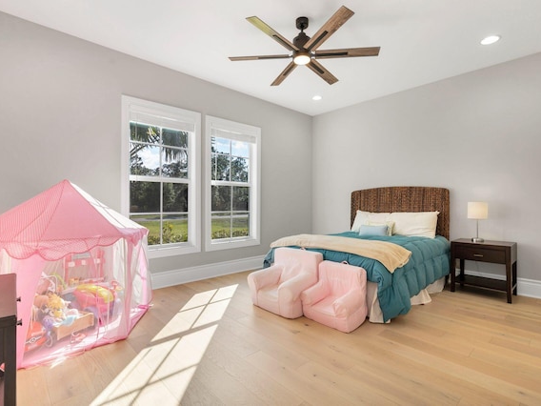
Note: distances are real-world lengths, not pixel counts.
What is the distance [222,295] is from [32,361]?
175cm

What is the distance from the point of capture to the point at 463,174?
3.79m

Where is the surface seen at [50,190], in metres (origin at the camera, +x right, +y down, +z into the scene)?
(-1.85, -0.11, 2.44)

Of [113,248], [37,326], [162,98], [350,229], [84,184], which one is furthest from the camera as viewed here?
[350,229]

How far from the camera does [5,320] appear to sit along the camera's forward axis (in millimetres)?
923

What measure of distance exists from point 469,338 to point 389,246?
3.18 ft

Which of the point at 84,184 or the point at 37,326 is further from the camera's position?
the point at 84,184

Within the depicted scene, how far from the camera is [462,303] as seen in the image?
308 cm

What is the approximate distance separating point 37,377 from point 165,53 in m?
3.26

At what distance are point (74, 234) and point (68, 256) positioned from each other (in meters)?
0.43

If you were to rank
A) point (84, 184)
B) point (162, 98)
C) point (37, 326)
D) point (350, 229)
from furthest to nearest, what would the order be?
point (350, 229) > point (162, 98) > point (84, 184) > point (37, 326)

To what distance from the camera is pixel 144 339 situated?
2.35m

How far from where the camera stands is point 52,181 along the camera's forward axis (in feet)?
9.70

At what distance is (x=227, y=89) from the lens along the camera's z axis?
4361 millimetres

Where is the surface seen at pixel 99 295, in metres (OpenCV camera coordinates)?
(-1.39, 0.76, 2.35)

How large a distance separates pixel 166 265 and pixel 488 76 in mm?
4798

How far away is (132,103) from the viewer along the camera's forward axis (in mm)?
3468

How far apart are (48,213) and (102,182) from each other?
1.14 m

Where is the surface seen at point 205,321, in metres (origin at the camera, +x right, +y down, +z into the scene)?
(-0.61, 1.11, 2.68)

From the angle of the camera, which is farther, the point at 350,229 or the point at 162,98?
the point at 350,229

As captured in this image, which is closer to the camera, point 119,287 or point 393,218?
point 119,287

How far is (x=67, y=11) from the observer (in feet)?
8.81

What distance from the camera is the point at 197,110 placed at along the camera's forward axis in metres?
4.03
